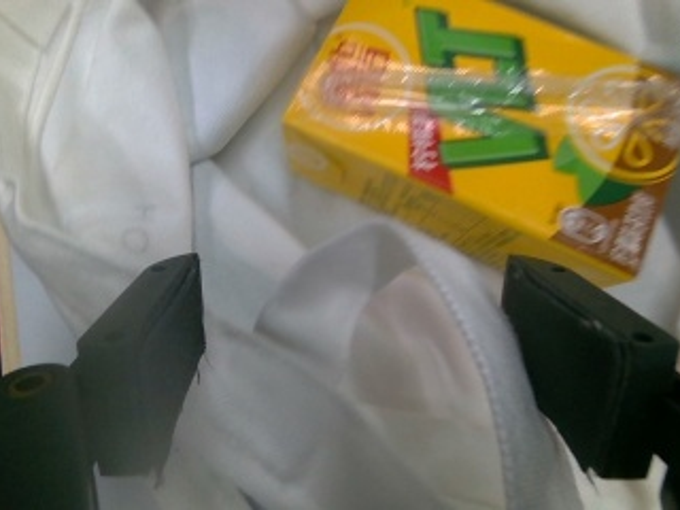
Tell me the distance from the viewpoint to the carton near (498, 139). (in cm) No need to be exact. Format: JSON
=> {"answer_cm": 13}
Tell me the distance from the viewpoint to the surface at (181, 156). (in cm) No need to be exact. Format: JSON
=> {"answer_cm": 16}
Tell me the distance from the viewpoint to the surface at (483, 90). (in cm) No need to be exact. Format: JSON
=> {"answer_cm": 14}
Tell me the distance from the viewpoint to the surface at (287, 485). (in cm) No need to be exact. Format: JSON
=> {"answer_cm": 16}
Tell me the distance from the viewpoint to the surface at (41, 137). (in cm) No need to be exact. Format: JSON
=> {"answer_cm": 16}
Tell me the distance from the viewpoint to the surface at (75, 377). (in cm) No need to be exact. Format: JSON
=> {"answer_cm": 6}
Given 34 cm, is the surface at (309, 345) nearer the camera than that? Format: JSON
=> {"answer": true}
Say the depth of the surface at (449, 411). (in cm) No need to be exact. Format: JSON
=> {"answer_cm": 15}
